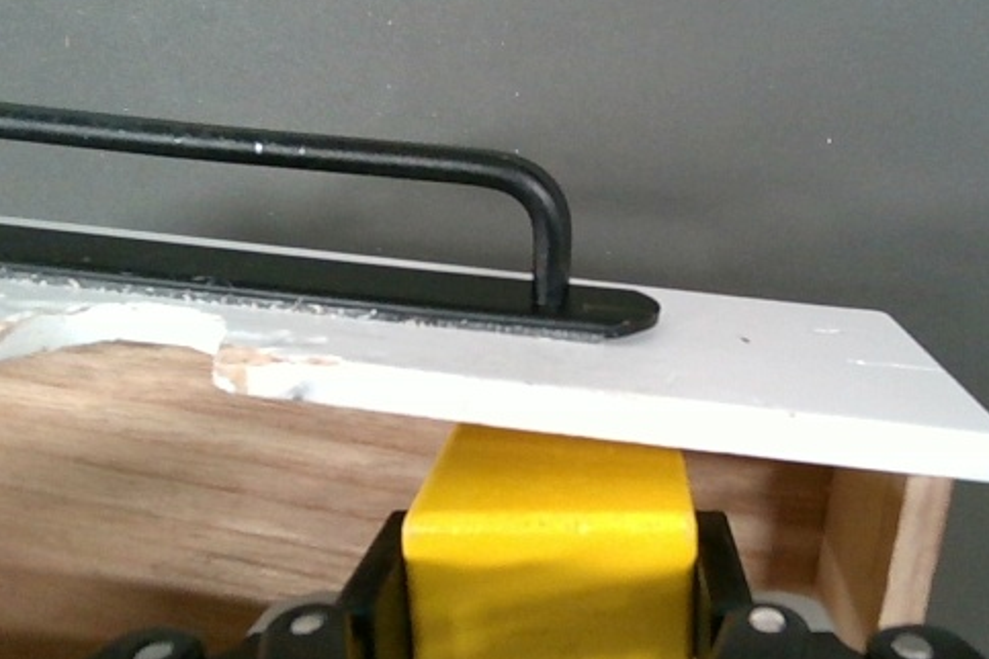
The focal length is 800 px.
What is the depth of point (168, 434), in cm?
20.6
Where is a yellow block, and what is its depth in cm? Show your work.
Position in the image: (549, 545)
Edges: (410, 595), (691, 595)
Size in the image = 691 − 410 = 281 px
True size ≈ 4.7 cm
Distance = focal length × true size / size in the image = 800 × 4.7 / 281 = 13.4 cm
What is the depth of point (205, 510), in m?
0.212
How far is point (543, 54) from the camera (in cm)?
29.9
